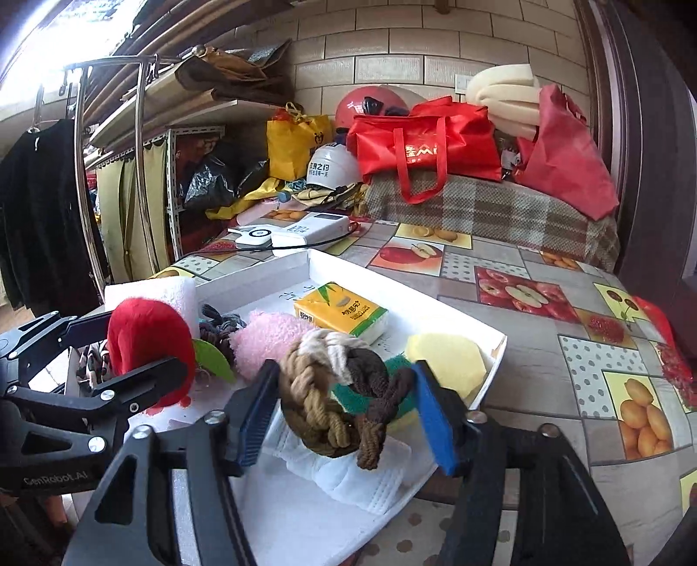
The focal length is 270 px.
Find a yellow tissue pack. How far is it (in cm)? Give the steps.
Pixel: (339, 313)
Opposite edges: (303, 293), (383, 333)
Apparent size = √((383 - 303)² + (333 - 293)²) = 89 px
Actual size ≈ 8.3 cm
Distance from the camera = focal length · actual size / apparent size = 270 · 8.3 / 89 = 25.2 cm
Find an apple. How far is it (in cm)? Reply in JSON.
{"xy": [147, 344], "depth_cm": 10.4}
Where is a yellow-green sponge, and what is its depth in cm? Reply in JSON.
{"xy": [448, 362], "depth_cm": 17.9}
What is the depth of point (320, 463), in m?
0.115
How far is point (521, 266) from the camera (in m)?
0.406
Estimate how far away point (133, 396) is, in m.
0.081
